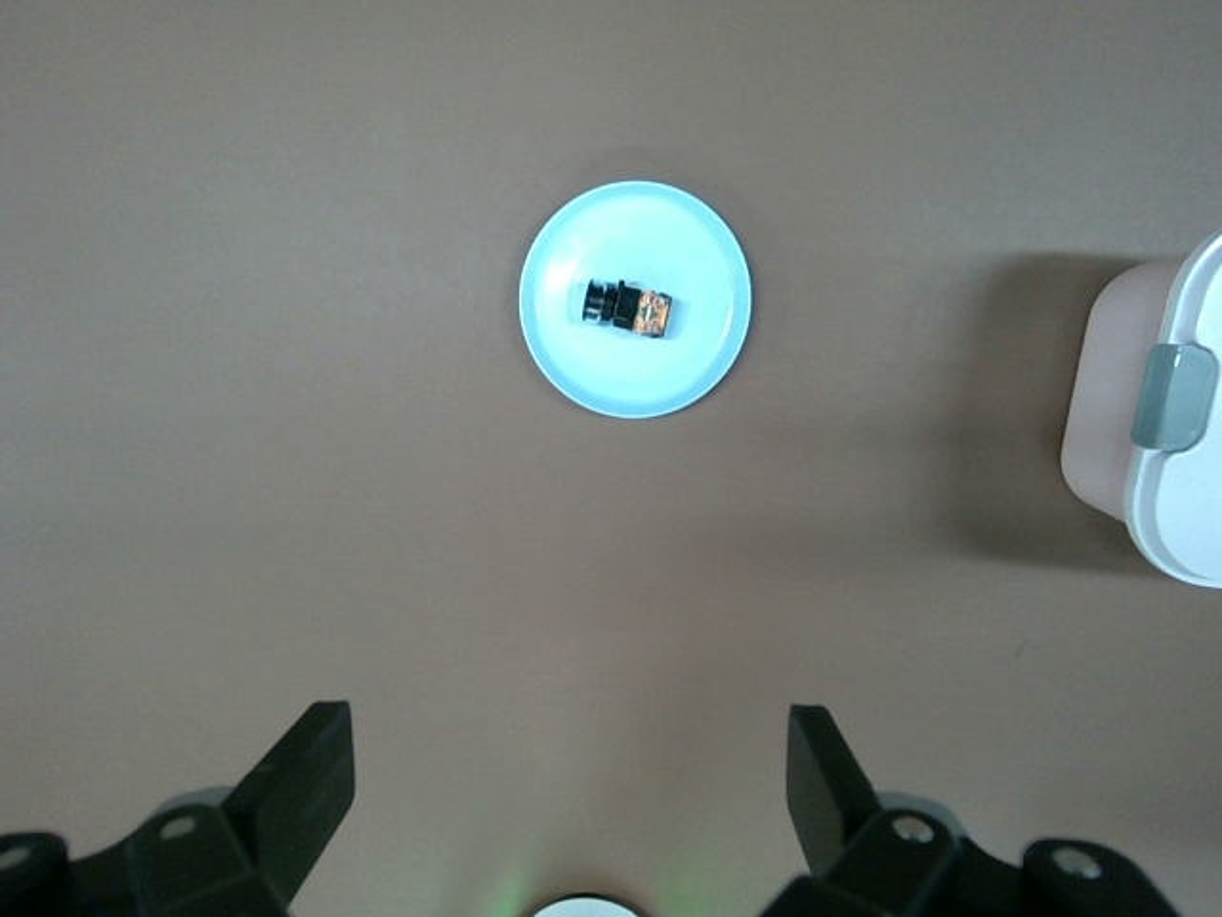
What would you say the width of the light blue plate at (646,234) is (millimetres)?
184 mm
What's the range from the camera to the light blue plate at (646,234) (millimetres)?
592 mm
